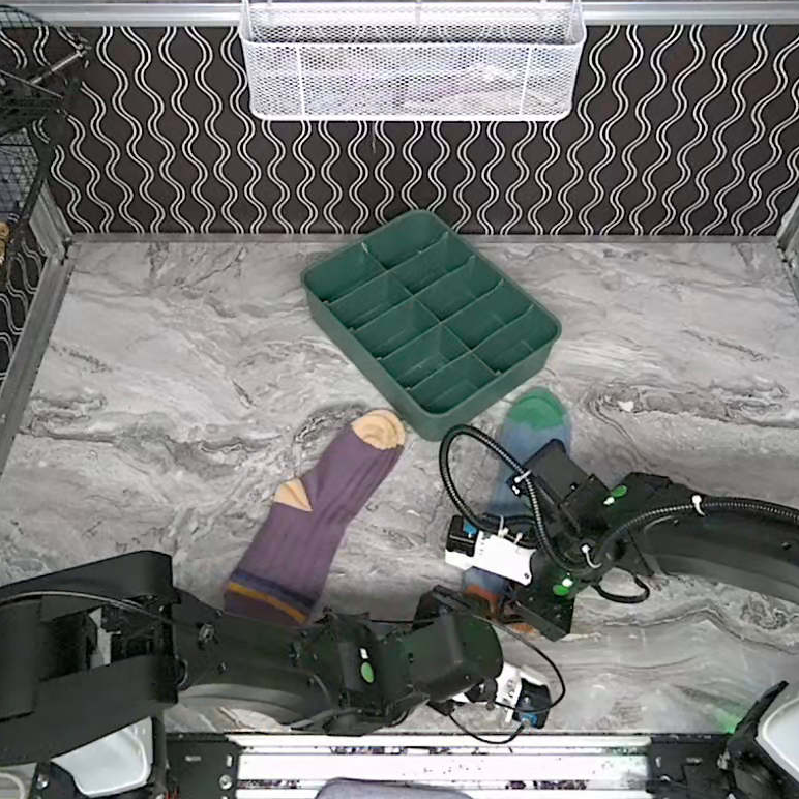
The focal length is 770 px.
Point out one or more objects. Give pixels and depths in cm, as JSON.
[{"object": "white wire basket", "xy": [518, 60], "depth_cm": 87.4}, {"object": "green compartment tray", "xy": [423, 313], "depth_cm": 105.4}]
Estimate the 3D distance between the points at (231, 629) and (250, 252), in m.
0.777
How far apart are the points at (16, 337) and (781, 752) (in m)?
1.072
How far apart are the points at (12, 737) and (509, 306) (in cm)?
78.1
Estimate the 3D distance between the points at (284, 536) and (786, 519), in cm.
55.8
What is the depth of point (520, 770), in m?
0.771
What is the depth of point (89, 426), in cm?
102.1
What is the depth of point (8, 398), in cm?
109.8
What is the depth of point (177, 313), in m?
1.138
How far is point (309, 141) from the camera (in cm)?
113.6
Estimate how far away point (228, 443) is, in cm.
100.1
